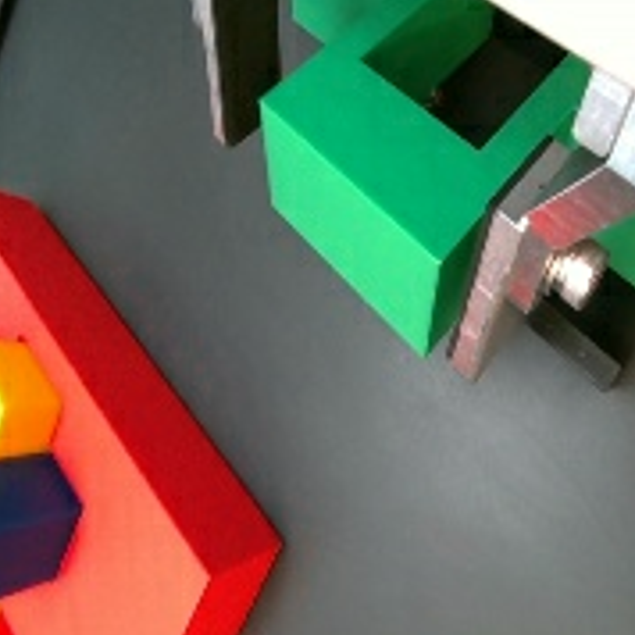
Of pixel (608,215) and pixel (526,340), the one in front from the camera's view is pixel (608,215).
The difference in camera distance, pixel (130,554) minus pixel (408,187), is 8.6 cm.
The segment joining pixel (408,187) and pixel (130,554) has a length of 16.1 cm.
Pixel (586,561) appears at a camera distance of 19.1 cm.
